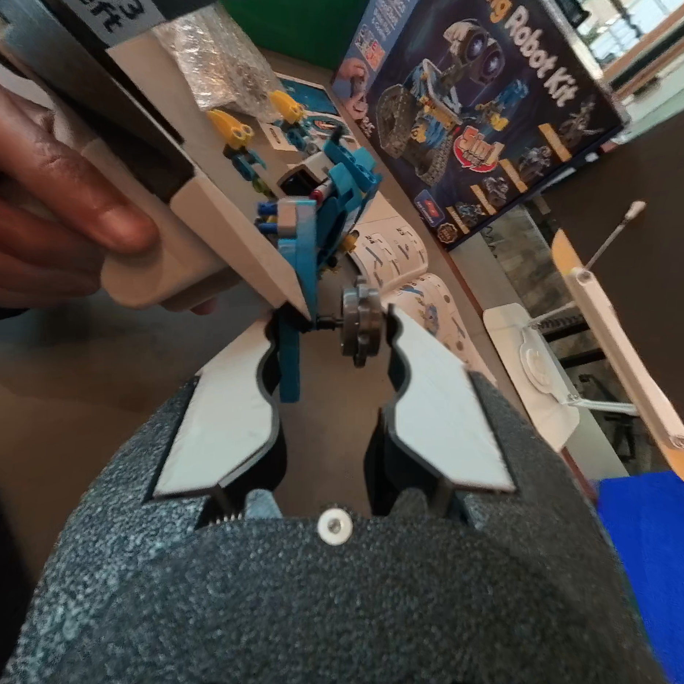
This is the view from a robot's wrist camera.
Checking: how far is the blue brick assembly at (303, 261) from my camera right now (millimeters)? 124mm
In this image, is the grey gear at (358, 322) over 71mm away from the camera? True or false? true
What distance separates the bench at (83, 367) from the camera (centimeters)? 16.9cm
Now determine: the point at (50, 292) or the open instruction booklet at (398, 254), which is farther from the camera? the open instruction booklet at (398, 254)
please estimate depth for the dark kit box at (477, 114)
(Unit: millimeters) 355mm
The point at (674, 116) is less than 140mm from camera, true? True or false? false
